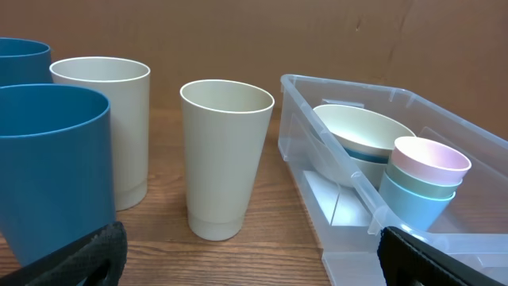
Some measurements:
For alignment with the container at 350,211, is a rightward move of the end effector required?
Yes
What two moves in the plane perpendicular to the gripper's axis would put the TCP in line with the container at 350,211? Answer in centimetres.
Shift 8.9 cm to the right and 9.0 cm down.
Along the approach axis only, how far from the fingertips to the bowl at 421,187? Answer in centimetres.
Something like 15.8 cm.
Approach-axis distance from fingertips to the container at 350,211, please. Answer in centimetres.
About 11.7 cm, forward only.
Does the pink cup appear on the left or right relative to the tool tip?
The pink cup? right.
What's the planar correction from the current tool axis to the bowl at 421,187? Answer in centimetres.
In the end effector's frame, pointing the fingers straight at the bowl at 421,187 calls for a shift of 18.0 cm to the right and 9.2 cm down.
